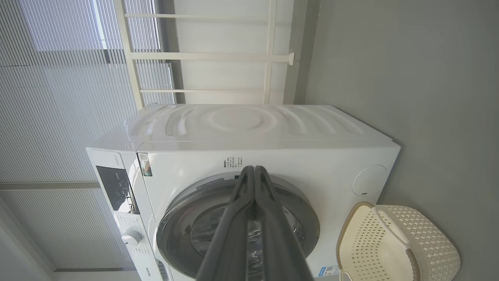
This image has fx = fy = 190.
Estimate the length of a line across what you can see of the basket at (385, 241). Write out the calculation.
Actual size ≈ 26.5 cm
Endpoints: (338, 241), (449, 241)
Apparent size = 449 - 338 = 111 px
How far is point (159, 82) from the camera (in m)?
1.130
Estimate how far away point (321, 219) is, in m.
0.553
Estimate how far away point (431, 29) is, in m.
0.397
